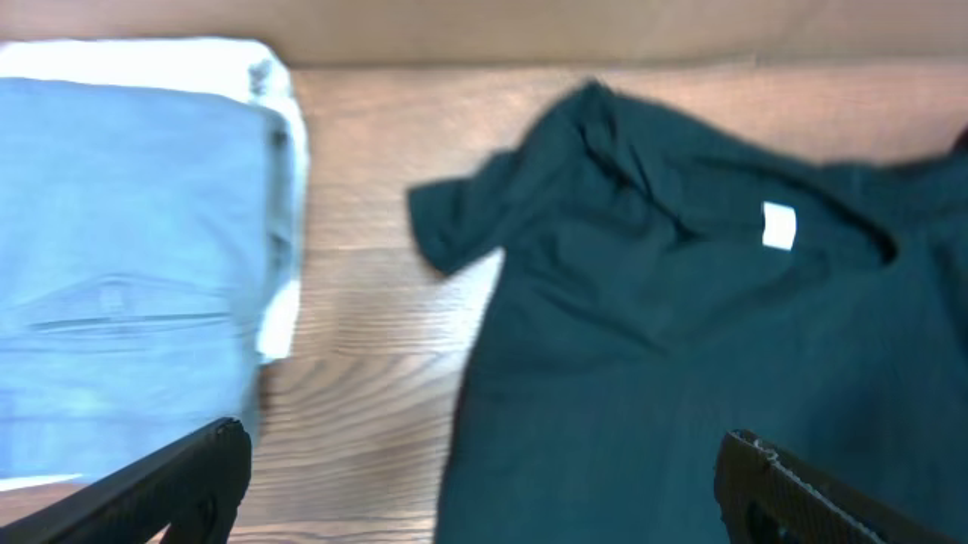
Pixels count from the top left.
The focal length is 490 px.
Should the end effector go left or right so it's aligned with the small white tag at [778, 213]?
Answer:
right
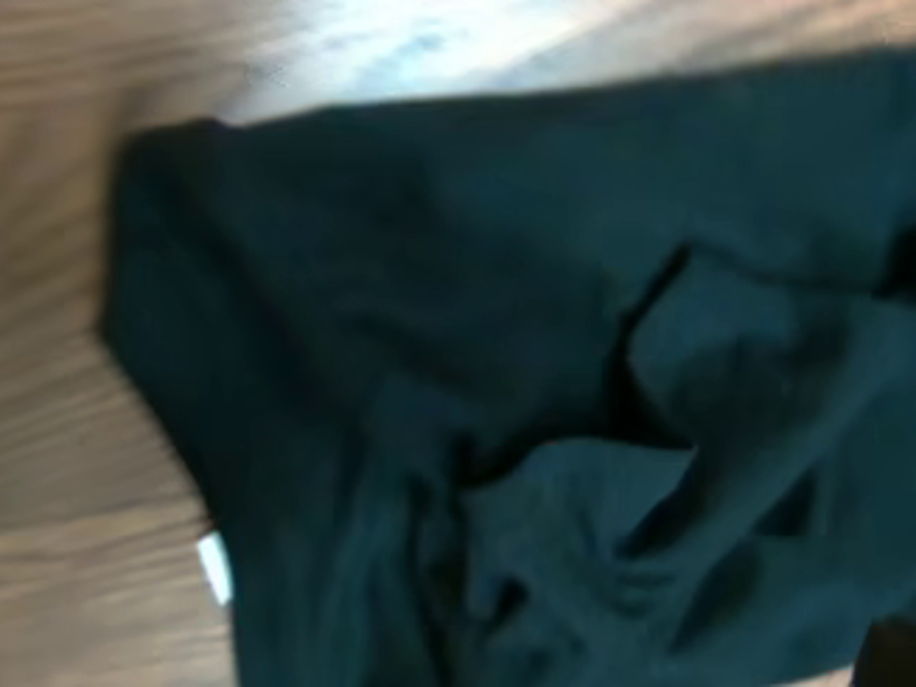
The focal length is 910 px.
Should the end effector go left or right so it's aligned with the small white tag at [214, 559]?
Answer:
left
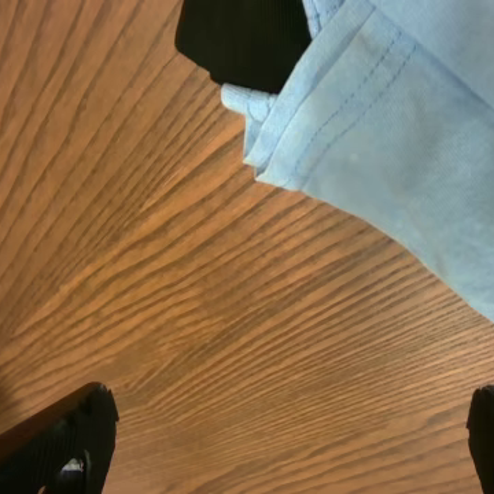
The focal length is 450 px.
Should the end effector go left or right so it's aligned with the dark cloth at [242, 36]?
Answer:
left
